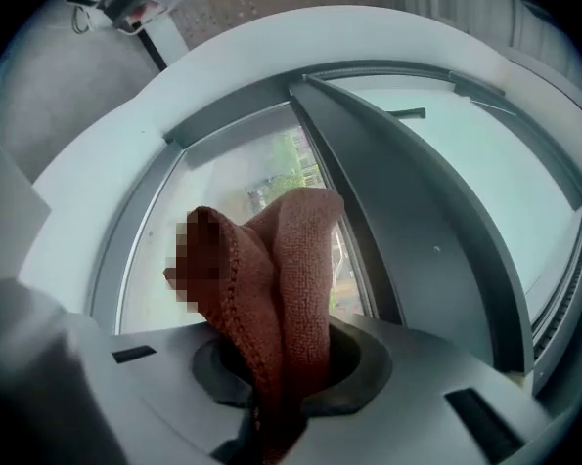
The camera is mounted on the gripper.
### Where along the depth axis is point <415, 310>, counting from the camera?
2.6 in

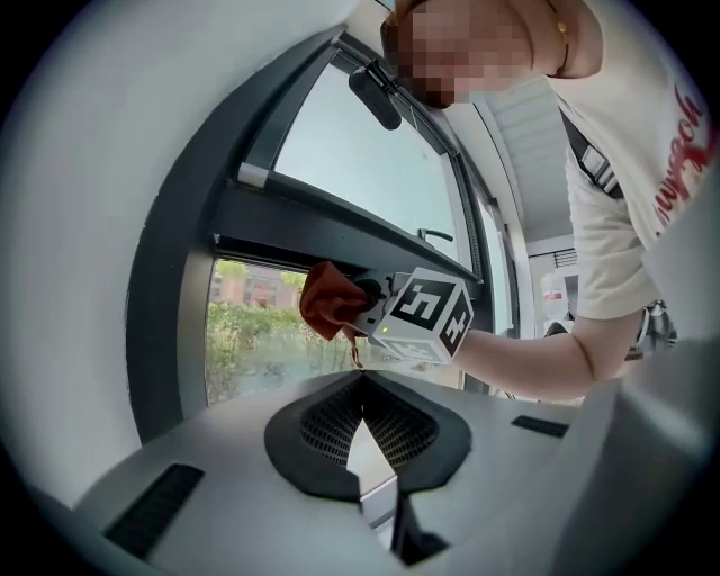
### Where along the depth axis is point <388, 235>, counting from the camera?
11.8 in

